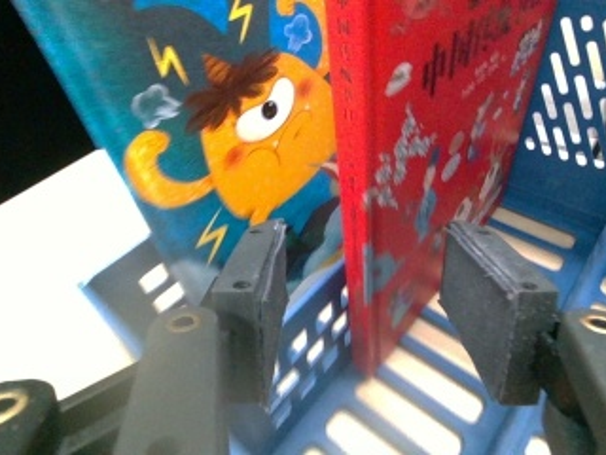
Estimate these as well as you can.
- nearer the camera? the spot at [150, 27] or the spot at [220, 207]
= spot at [150, 27]
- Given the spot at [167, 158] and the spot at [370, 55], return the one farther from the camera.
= spot at [167, 158]
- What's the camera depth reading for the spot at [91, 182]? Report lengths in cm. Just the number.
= 39.1
